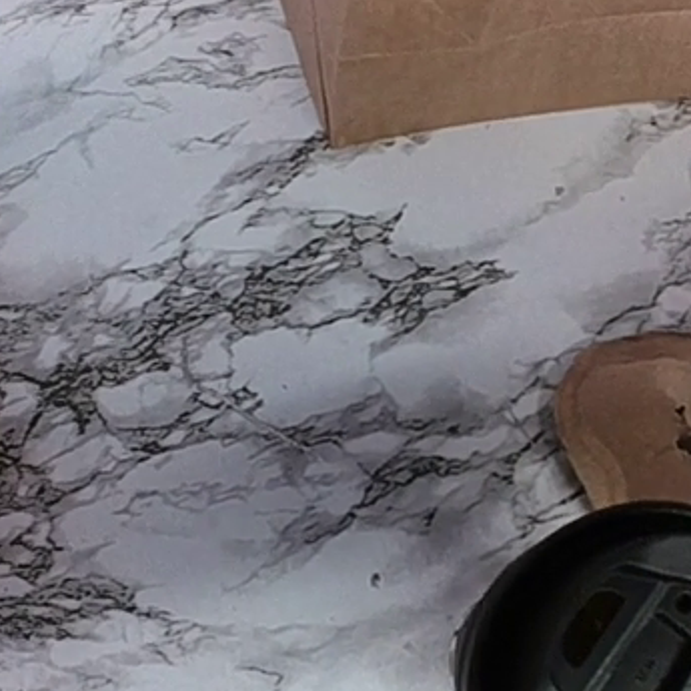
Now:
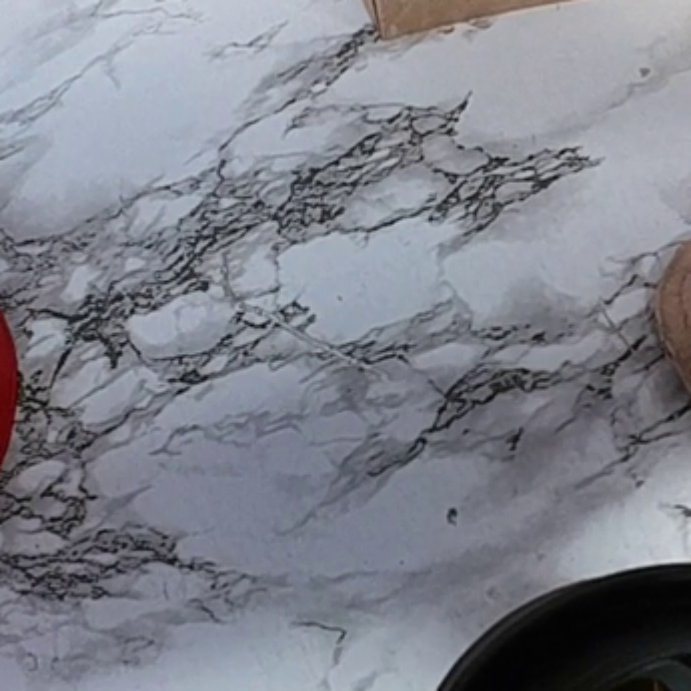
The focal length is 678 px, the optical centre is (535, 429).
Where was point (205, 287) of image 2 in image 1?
[166, 367]
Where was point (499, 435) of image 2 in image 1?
[417, 513]
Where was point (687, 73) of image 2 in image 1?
[597, 192]
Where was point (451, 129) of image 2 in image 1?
[386, 238]
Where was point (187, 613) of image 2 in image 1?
[143, 656]
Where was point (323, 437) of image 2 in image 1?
[267, 508]
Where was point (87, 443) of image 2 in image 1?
[55, 499]
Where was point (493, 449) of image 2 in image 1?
[411, 525]
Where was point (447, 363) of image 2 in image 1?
[374, 449]
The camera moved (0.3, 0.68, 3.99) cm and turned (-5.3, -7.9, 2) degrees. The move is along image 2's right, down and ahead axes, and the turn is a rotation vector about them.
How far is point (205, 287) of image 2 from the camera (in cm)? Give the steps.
Same point in image 1: (166, 367)
Lens distortion: too large to triangulate
Depth by eye ≈ 21.5 cm
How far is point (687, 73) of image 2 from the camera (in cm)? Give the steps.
Same point in image 1: (597, 192)
Lens distortion: too large to triangulate
Depth by eye ≈ 26.4 cm
